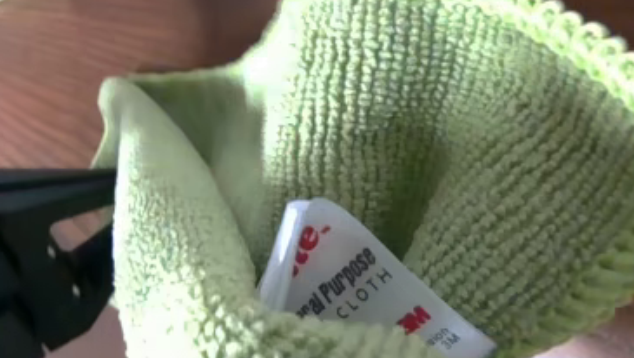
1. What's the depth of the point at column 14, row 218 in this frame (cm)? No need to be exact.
21 centimetres.
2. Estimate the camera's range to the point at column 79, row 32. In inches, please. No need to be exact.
14 inches.
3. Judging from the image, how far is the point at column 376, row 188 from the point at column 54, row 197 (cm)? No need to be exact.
14 centimetres.
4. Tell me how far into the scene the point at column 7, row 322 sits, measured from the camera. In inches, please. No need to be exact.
8 inches.
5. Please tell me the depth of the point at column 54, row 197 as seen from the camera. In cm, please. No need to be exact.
22 centimetres.
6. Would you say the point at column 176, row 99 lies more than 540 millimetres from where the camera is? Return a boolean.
False
